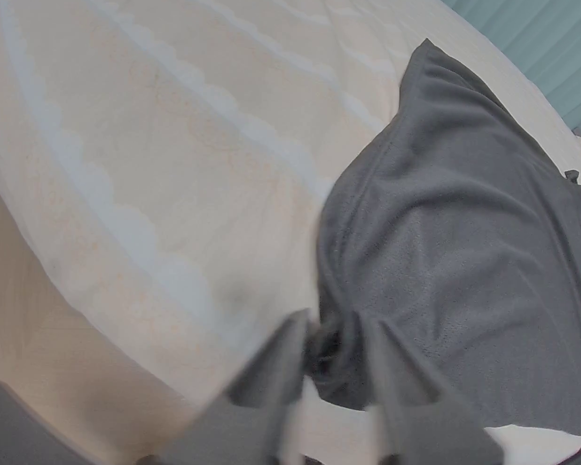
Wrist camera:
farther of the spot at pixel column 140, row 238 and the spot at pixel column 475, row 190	The spot at pixel column 475, row 190
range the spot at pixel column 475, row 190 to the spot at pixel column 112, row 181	22.3cm
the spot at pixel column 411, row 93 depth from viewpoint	18.0cm
